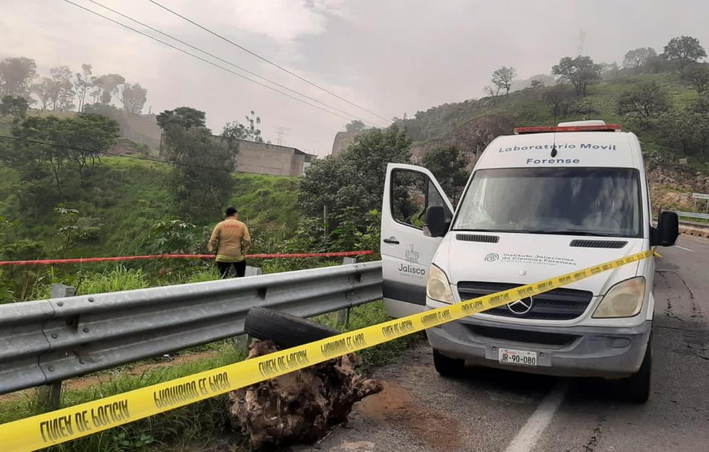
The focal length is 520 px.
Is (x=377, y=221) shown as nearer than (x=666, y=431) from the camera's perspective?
No

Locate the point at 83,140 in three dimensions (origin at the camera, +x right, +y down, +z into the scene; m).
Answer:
(-32.45, -10.20, 61.88)

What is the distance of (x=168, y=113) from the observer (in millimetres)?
68938

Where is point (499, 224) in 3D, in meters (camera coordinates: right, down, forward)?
(1.37, -0.01, 4.88)

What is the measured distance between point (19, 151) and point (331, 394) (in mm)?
65778

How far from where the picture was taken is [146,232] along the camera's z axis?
50.5 meters

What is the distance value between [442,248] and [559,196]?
125 cm

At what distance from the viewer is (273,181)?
62.5 m

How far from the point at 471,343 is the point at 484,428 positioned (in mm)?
661

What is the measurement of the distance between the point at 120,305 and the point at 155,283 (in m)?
4.27

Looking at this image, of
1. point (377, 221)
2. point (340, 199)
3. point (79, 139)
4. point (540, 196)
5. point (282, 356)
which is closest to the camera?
point (282, 356)

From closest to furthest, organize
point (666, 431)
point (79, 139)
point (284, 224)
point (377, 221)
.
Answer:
point (666, 431), point (377, 221), point (284, 224), point (79, 139)

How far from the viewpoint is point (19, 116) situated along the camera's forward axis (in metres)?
73.8

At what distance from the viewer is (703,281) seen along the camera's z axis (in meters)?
11.1

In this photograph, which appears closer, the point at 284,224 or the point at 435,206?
the point at 435,206

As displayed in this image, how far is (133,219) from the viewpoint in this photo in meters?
53.9

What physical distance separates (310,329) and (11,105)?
9463 centimetres

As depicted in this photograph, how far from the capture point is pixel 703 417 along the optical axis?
3863mm

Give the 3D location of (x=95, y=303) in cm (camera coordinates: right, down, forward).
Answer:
(-146, 44, 292)

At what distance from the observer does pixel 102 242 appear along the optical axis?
50469 mm

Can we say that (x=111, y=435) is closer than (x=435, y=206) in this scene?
Yes

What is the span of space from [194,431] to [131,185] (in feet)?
210

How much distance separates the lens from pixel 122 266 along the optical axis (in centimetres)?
761
